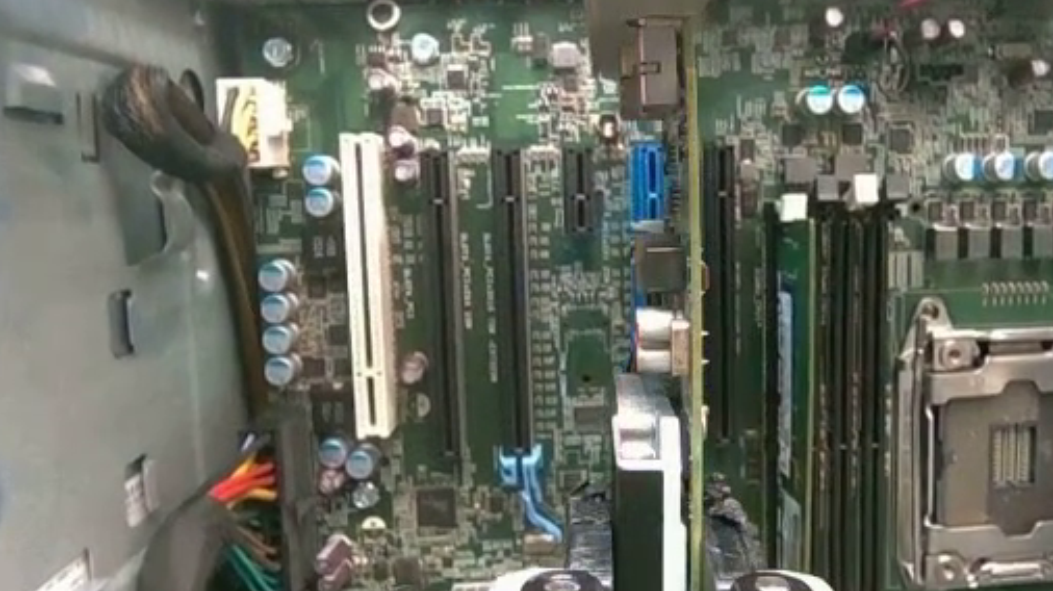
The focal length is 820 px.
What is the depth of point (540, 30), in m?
0.239
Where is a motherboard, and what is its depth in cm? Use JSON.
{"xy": [991, 213], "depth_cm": 25.2}
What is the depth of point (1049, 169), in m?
0.244
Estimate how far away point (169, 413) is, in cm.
20.1
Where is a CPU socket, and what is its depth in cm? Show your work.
Position in the image: (1010, 415)
Edge pixels: (1012, 329), (1012, 583)
Span in the image = 583 - 329 = 254 px
Actual span ≈ 8.3 cm
Distance from the camera = focal length * actual span / span in the image = 820 * 8.3 / 254 = 26.8 cm
